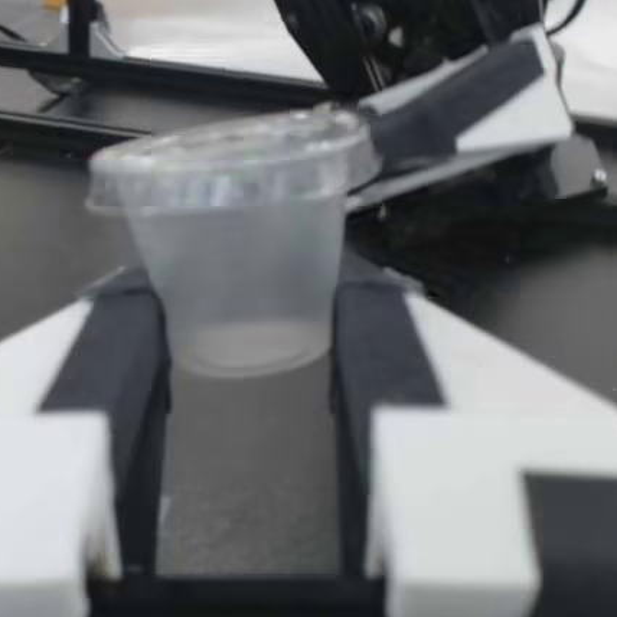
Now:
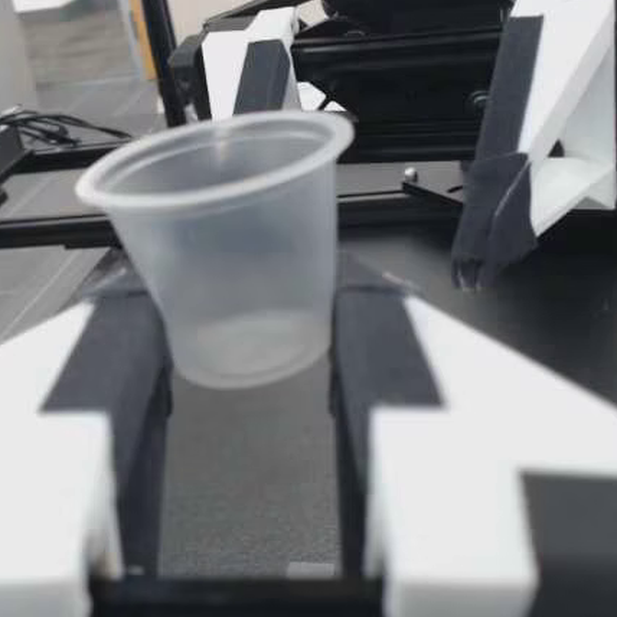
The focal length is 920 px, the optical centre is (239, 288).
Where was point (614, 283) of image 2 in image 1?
[490, 279]
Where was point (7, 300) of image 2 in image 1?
out of view
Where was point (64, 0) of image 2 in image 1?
out of view
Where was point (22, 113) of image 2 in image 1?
out of view
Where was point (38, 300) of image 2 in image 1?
out of view
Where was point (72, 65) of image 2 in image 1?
out of view
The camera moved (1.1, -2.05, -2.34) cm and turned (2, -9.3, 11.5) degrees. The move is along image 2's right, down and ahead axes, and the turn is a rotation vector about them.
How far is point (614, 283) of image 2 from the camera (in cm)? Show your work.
Same point in image 1: (490, 279)
Lens distortion: small
With the camera's turn undone = (490, 279) rotated by (-2, 9.3, -11.5) degrees = (654, 243)
Shift in x = 654 - 614 = 40 px
Pixels from centre = 654 - 239 = 415 px
Depth = (focal length * move right - pixels from centre * move ahead) / shift = (920 * 1.1 - 415 * (-2.34)) / 40 = (1012 - (-971.1)) / 40 = 1983.1 / 40 = 49.6 cm
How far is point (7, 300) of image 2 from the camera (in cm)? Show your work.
Same point in image 1: out of view, so can't triangulate
Estimated depth ~ 252.0 cm
